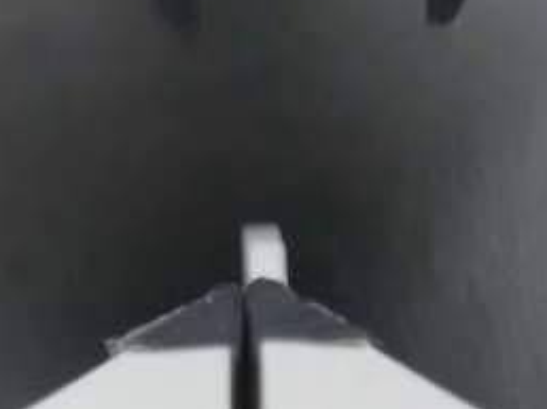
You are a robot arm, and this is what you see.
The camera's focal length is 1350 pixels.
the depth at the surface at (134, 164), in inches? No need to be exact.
That's 14in.
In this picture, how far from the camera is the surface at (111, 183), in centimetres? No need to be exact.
Depth: 34cm.
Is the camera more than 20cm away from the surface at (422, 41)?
Yes
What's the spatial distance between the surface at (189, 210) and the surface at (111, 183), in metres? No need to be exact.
The distance is about 0.02m.
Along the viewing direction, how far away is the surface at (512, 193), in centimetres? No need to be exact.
Close to 34cm.
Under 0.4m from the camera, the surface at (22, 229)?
Yes
